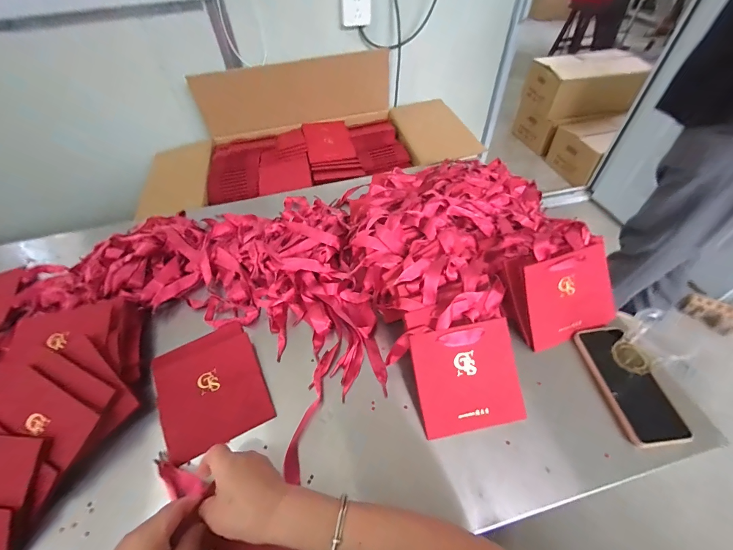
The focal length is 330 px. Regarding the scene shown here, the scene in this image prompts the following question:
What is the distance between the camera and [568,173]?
6.923 feet

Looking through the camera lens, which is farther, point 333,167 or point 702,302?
point 702,302

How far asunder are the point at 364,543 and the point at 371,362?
23.8 cm

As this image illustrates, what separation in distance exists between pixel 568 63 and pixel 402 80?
1.405 meters

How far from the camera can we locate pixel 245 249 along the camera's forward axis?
0.610m

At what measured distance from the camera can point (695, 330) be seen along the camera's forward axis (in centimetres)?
140.3

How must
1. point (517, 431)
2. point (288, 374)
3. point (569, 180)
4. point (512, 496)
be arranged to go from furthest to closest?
point (569, 180), point (288, 374), point (517, 431), point (512, 496)

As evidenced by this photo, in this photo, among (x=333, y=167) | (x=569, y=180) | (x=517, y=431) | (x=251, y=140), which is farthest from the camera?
(x=569, y=180)

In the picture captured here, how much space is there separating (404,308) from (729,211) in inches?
37.01

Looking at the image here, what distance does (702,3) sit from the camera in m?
1.274

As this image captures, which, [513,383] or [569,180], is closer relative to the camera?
[513,383]

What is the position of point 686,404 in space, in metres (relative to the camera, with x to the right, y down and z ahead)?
(0.422, 0.171, 0.430)

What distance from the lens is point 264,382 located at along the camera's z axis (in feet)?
1.603

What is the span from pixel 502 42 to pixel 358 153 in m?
0.750

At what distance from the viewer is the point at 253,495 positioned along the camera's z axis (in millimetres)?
317

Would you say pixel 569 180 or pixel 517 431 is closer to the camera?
pixel 517 431

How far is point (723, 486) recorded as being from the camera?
118.8cm

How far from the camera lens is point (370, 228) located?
0.539 m

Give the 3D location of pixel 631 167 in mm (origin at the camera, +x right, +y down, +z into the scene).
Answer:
(1312, -531, 1611)

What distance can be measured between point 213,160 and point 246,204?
0.304 metres

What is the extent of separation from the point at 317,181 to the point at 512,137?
2.176 metres

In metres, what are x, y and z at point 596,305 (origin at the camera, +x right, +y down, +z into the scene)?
(0.366, 0.049, 0.519)

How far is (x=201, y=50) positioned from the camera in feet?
3.508
